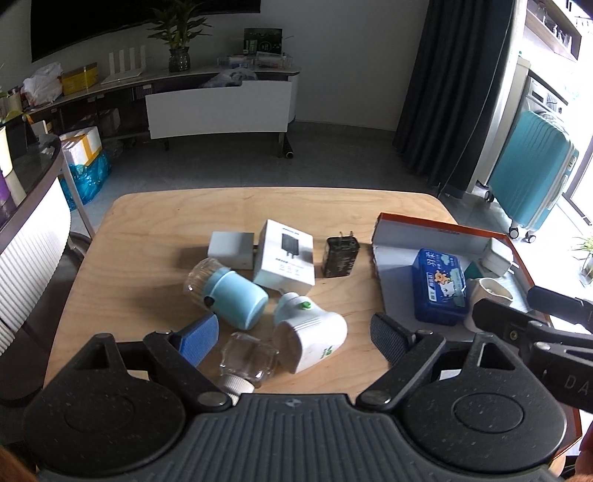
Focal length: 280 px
the point at x=399, y=176 distance from viewpoint ... 1.315 m
the point at x=251, y=349 depth (from camera) ... 0.218 m
the point at x=411, y=263 farther than the point at x=78, y=332 by ... 0.117 m
camera depth of the point at x=181, y=38 ... 0.874 m
the point at x=473, y=59 depth (from camera) ... 0.785 m
the point at x=181, y=38 ↔ the point at x=399, y=176 distance ... 1.263 m
the point at x=411, y=263 / the point at x=473, y=59 distance ... 1.143 m
